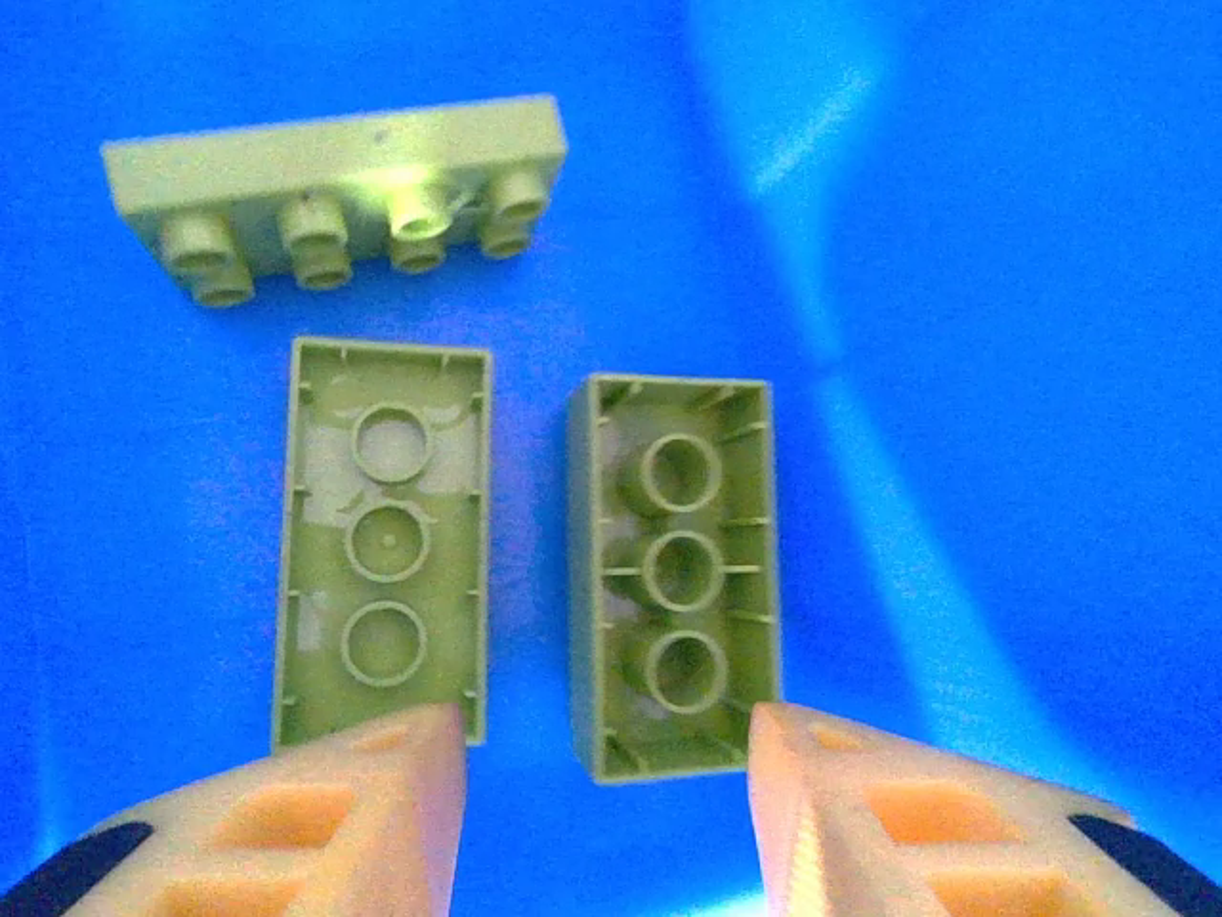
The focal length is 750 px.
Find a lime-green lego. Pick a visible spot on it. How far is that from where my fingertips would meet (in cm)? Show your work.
Where the fingertips would meet: pixel (606, 744), depth ≈ 9.3 cm
Lime-green lego: pixel (673, 505), depth ≈ 12.7 cm
Ahead = object depth − fingertip depth = 12.7 − 9.3 = 3.4 cm
Right of the fingertips ≈ 1.2 cm
Down from the fingertips ≈ -2.8 cm
Straight-line distance = √(ahead² + right² + down²) = √(3.4² + 1.2² + (-2.8)²) = 4.6 cm
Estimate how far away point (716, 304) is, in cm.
15.4
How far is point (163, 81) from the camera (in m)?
0.132
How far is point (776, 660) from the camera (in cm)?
12.4
